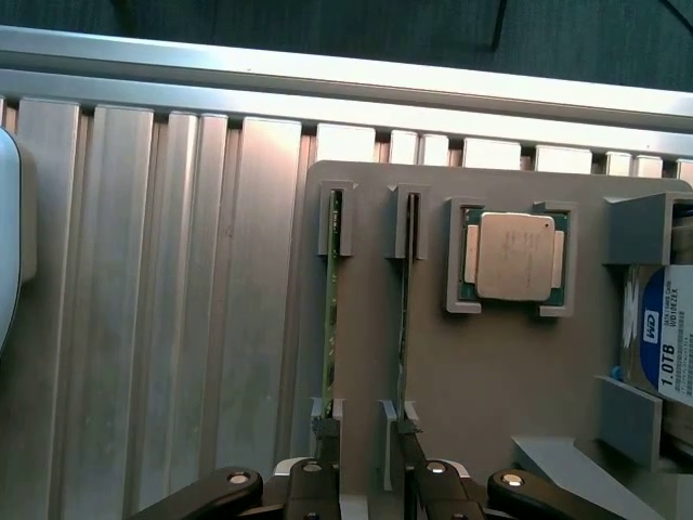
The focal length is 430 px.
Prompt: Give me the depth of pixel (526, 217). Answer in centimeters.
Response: The range from the camera to pixel (526, 217) is 20.9 cm.

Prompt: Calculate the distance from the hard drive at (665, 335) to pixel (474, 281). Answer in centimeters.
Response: The real-world distance between the hard drive at (665, 335) and pixel (474, 281) is approximately 8.7 cm.

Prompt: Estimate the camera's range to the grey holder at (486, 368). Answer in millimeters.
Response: The camera is separated from the grey holder at (486, 368) by 224 mm.

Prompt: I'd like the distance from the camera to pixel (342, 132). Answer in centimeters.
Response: The camera is separated from pixel (342, 132) by 23.0 cm.

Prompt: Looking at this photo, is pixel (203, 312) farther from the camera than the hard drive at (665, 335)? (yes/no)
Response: Yes

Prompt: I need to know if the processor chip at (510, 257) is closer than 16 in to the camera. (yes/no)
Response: Yes

